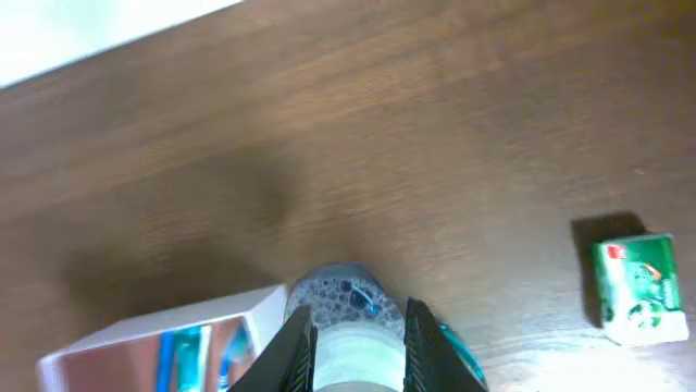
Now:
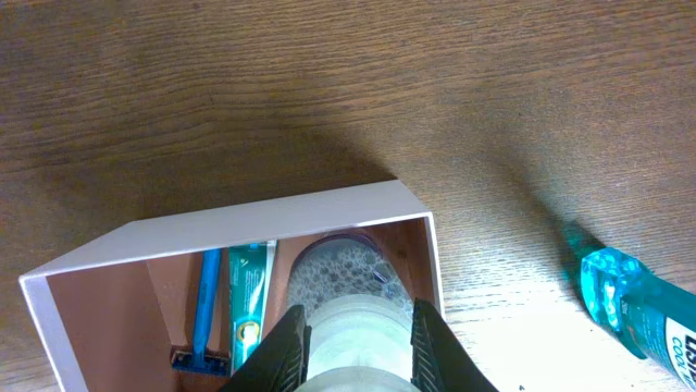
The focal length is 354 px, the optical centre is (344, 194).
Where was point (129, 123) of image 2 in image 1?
[124, 256]
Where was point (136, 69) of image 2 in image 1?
[128, 224]
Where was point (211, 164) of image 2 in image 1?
[169, 279]
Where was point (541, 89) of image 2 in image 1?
[371, 216]
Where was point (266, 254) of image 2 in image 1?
[200, 340]
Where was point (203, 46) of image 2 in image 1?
[164, 208]
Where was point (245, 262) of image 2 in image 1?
[187, 345]
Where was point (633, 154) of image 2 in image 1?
[448, 254]
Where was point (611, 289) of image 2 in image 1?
hidden
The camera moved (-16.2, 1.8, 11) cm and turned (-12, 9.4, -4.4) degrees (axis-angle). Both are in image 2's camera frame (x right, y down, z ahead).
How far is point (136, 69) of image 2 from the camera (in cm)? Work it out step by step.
In image 1: (128, 224)
Lens distortion: small
Corrected for the turn = (128, 224) rotated by (12, -9.4, 4.4) degrees = (37, 127)
Disparity in x = 37 - 136 = -99 px
Pixels from centre = 37 - 344 = -307 px
Depth = (focal length * move right - pixels from centre * move ahead) / disparity = (354 * (-16.2) - (-307) * 11) / (-99) = (-5734.8 - (-3377)) / (-99) = -2357.8 / (-99) = 23.8 cm
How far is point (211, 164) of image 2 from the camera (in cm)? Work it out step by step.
In image 1: (169, 279)
Lens distortion: small
Corrected for the turn = (169, 279) rotated by (12, -9.4, 4.4) degrees = (92, 191)
Disparity in x = 92 - 211 = -119 px
Pixels from centre = 92 - 344 = -252 px
Depth = (focal length * move right - pixels from centre * move ahead) / disparity = (354 * (-16.2) - (-252) * 11) / (-119) = (-5734.8 - (-2772)) / (-119) = -2962.8 / (-119) = 24.9 cm
